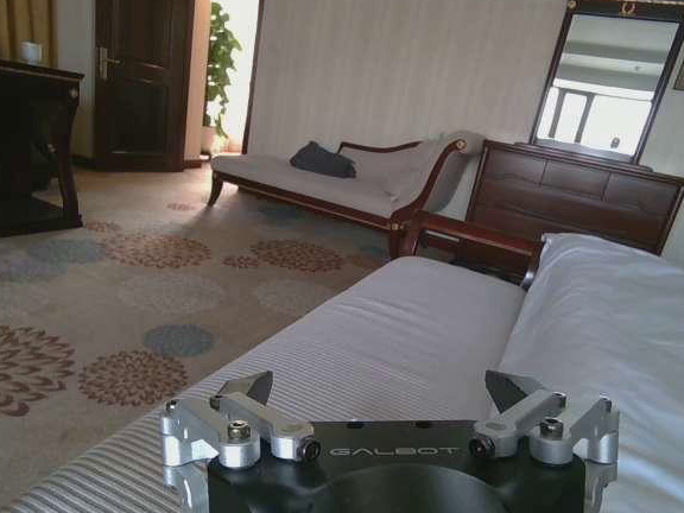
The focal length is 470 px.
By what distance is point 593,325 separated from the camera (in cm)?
75.2

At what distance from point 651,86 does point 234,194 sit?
9.970 feet

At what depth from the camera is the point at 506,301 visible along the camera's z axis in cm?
130.5

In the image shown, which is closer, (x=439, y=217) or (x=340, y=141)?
(x=439, y=217)

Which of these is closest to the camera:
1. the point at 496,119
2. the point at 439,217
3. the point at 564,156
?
the point at 439,217

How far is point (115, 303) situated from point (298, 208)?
2185mm

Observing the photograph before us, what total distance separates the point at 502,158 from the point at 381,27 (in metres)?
1.367

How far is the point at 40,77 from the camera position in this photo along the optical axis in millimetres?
2101

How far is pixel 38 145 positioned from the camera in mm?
2862

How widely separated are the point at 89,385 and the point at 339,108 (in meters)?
2.859

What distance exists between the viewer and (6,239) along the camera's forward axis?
2.161m

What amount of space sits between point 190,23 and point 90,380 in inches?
140.95

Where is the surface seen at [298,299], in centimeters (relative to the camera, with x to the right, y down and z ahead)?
(-19.9, 19.6, 213.5)

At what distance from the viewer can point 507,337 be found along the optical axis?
1.065 metres

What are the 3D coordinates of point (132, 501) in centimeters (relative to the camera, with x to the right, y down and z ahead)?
(-21.6, 25.3, 47.8)

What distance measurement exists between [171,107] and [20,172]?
72.08 inches

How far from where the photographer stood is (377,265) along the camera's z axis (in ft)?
9.292

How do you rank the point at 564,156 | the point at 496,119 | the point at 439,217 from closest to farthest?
the point at 439,217 → the point at 564,156 → the point at 496,119

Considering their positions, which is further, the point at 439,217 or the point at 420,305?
the point at 439,217

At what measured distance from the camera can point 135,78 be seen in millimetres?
3781

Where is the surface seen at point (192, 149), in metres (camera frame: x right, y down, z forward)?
(-1.424, -1.026, 4.538)

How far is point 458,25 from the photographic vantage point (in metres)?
3.183

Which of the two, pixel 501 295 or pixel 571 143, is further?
pixel 571 143
